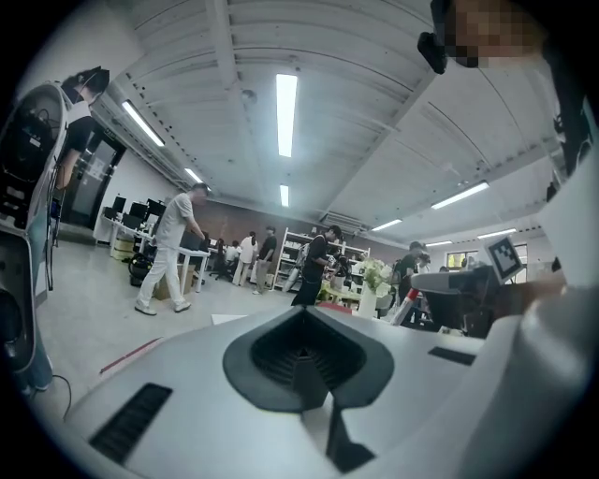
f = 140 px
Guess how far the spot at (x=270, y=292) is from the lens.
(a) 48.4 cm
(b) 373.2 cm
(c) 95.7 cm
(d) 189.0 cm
b
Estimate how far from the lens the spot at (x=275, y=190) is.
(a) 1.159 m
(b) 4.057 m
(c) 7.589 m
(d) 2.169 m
b
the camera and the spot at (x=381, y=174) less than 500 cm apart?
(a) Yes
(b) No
a
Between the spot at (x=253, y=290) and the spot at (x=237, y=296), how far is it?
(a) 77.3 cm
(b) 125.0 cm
a
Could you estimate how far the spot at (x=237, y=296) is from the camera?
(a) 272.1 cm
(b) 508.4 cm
a
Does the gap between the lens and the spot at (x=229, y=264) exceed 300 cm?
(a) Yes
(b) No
a
